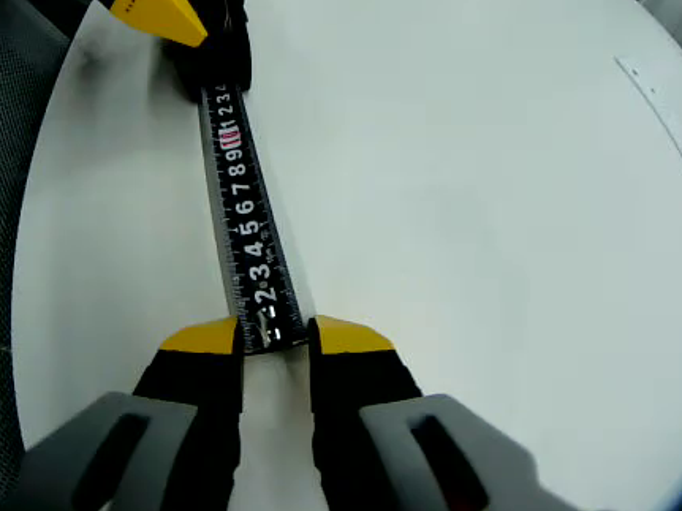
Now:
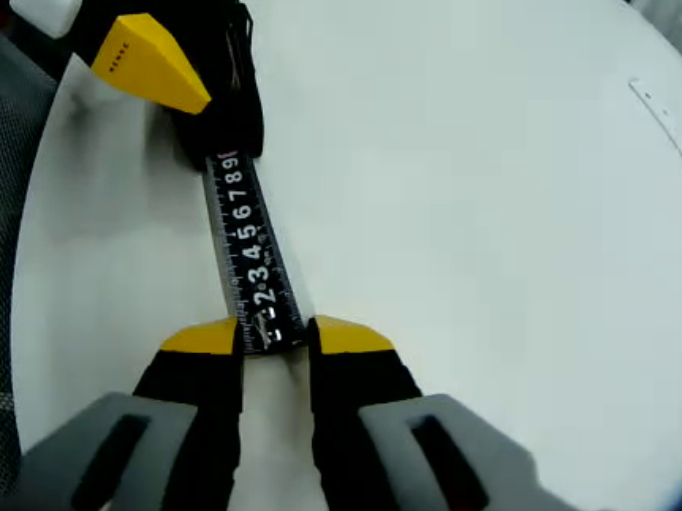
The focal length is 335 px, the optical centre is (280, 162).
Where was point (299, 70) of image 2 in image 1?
[293, 27]
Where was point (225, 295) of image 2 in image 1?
[214, 209]
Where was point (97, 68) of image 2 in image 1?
[115, 9]
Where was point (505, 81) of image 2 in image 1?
[488, 45]
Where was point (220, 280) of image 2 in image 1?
[210, 197]
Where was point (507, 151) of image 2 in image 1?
[483, 103]
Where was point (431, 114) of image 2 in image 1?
[411, 67]
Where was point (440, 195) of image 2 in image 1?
[415, 134]
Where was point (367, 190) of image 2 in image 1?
[347, 125]
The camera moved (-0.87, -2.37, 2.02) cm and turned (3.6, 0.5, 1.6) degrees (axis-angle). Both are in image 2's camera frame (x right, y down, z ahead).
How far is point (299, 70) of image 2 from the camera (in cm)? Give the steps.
Match in image 1: (293, 27)
Lens distortion: too large to triangulate
Depth ≈ 22.3 cm
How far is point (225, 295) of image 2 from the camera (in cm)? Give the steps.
Match in image 1: (214, 209)
Lens distortion: too large to triangulate
Depth ≈ 13.4 cm
